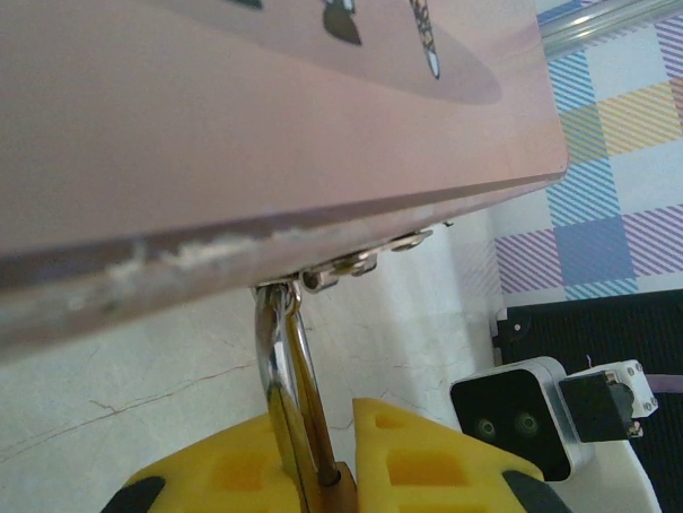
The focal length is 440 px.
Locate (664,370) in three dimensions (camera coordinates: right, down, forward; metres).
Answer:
(0.302, 0.106, 0.418)

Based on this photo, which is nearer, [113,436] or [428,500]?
[428,500]

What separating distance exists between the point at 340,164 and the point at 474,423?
15.2cm

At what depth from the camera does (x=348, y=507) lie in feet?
0.226

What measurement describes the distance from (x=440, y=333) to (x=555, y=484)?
19.2 cm

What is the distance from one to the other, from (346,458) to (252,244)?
0.593 ft

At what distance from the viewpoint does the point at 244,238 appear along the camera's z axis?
0.050m

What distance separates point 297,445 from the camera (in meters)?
0.066

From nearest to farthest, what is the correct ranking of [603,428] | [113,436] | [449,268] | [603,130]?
[113,436], [603,428], [449,268], [603,130]

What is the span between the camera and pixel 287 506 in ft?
0.183

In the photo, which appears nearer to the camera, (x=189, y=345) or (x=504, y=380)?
(x=189, y=345)

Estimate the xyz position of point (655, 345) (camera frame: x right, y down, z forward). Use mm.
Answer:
(298, 84, 425)

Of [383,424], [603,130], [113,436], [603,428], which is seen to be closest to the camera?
[383,424]

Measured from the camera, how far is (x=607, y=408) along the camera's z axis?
158mm

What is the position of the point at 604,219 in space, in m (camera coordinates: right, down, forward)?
(0.374, -0.052, 0.635)

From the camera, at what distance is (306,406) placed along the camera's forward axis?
0.231ft

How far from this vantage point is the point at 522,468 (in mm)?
65

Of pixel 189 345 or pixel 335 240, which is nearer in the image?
pixel 335 240

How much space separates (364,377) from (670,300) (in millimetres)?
360

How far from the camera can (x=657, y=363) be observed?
0.422 meters

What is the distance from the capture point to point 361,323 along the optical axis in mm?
241

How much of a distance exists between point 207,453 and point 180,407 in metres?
0.071

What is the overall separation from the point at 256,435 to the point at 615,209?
2.275 feet
